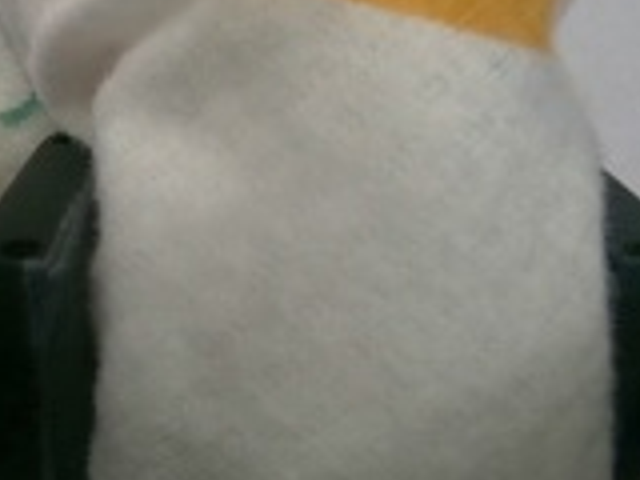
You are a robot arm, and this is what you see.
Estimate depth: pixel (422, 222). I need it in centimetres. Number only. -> 7.0
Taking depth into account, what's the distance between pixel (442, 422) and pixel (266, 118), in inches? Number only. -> 1.1
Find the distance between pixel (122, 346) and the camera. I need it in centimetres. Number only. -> 7.7
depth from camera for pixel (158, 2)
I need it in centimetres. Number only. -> 7.6
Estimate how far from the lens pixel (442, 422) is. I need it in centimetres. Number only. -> 7.1
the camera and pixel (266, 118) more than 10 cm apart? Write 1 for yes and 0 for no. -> 0
